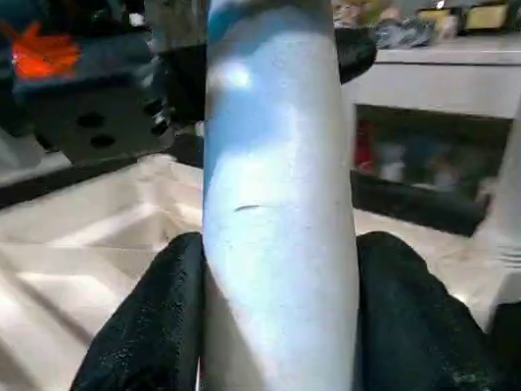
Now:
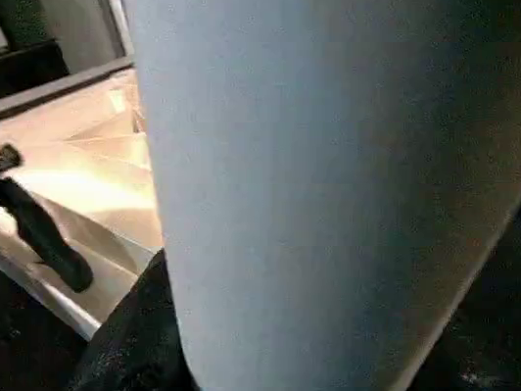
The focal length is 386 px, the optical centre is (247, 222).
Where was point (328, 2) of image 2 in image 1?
out of view
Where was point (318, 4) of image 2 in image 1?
out of view
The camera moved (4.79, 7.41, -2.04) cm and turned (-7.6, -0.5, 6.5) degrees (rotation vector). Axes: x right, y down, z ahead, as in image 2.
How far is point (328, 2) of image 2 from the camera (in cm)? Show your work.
Same point in image 1: out of view, so can't triangulate
Estimated depth: about 3.3 cm
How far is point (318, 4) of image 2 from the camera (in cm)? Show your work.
Same point in image 1: out of view, so can't triangulate
Estimated depth: about 3.4 cm
